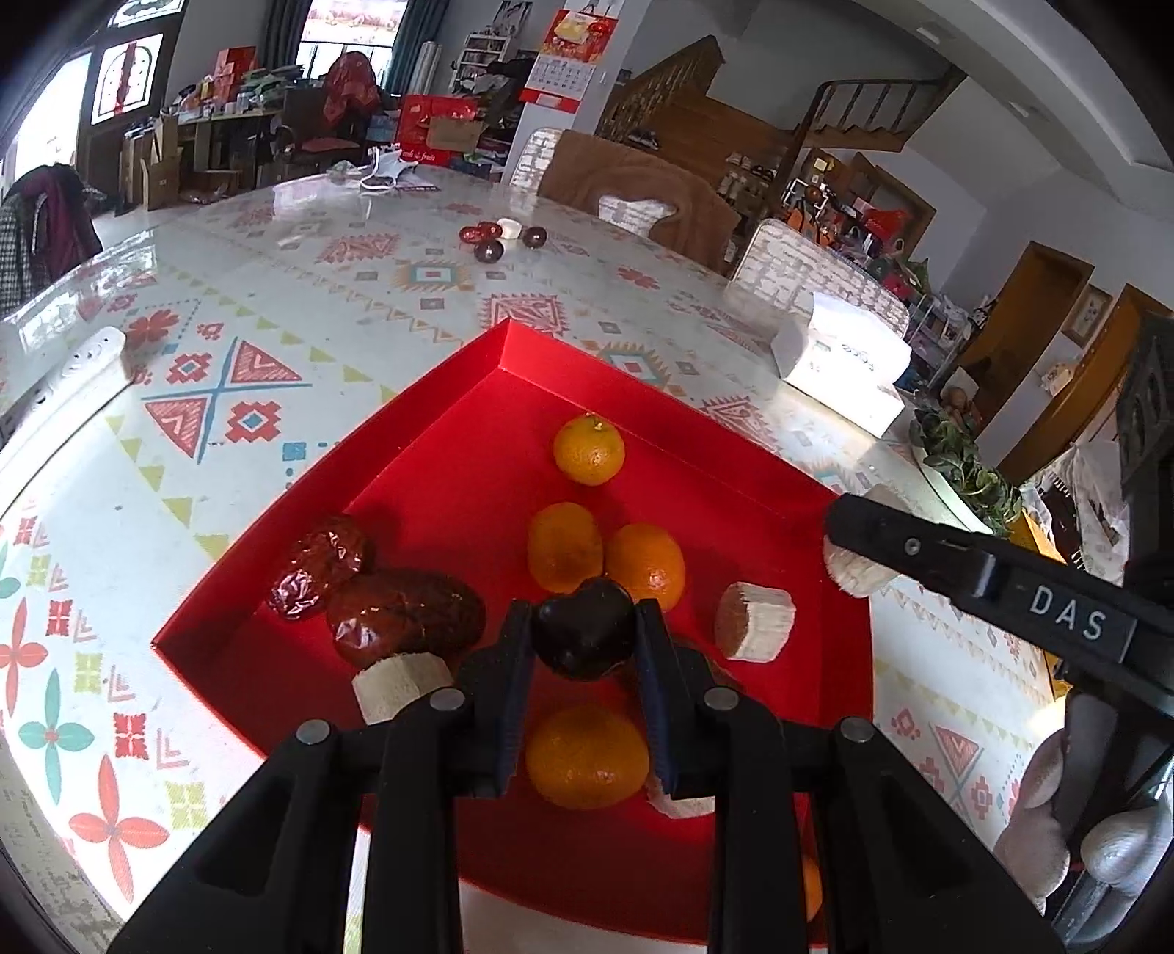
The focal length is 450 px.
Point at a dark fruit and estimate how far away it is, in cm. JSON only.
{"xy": [585, 634], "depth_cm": 10.6}
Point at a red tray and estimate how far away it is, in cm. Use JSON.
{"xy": [450, 472], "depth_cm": 20.0}
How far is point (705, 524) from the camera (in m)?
0.233
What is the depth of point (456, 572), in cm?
16.8
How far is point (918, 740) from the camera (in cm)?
18.2
